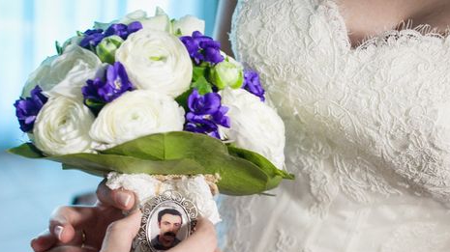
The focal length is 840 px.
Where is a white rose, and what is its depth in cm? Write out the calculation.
Location: (136, 117)
Edge pixels: (90, 129), (181, 107)
Apparent size = √((181 - 90)² + (129 - 107)²) = 94 px
Actual size ≈ 6.0 cm
Distance from the camera = focal length · actual size / apparent size = 840 · 6.0 / 94 = 53.6 cm
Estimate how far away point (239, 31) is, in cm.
73.5
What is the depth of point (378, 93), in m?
0.662
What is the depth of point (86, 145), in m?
0.553
